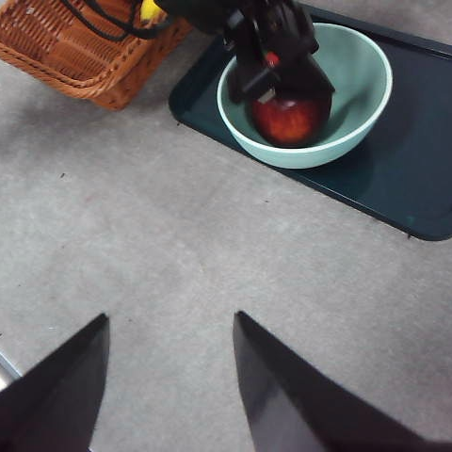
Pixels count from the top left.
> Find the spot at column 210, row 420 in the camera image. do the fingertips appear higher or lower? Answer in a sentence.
The fingertips are higher in the camera image.
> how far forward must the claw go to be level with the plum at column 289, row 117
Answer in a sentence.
The axial distance from the jaws to the plum at column 289, row 117 is 21 centimetres.
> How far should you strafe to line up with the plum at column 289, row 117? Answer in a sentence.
Centering the tool tip on the plum at column 289, row 117 calls for a sideways translation of 9 centimetres to the right.
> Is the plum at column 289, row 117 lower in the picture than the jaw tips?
No.
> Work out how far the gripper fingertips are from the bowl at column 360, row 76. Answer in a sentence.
Distance from the claw tips to the bowl at column 360, row 76 is estimated at 29 centimetres.
